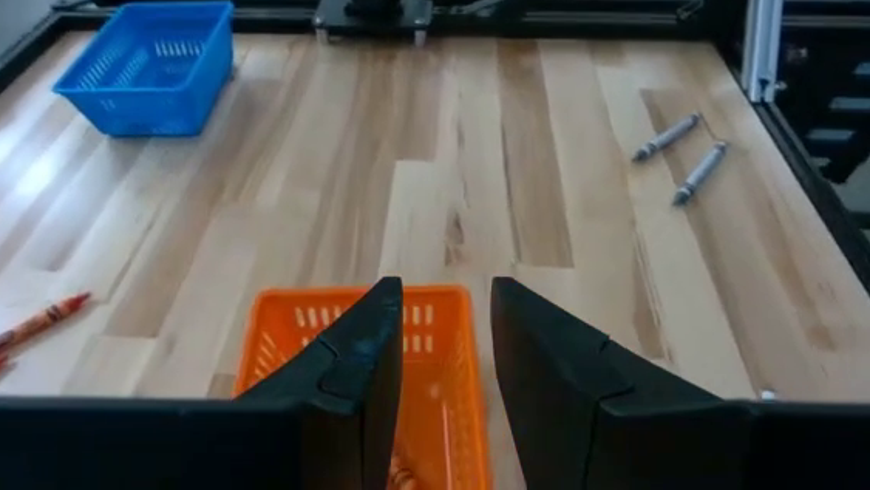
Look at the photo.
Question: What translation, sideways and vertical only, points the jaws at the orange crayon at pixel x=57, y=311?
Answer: Adjust 0.235 meters left and 0.111 meters down.

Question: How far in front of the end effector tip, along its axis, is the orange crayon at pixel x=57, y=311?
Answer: I'd say 0.181 meters.

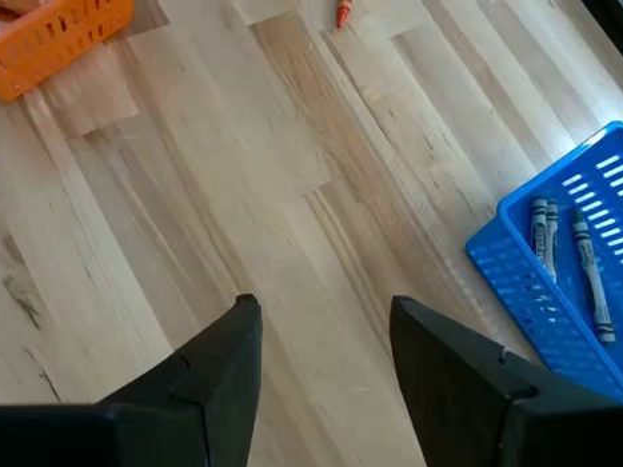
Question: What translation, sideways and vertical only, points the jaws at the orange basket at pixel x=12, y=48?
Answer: Adjust 0.139 meters left and 0.069 meters up.

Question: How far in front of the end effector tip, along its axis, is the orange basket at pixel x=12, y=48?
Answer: I'd say 0.118 meters.

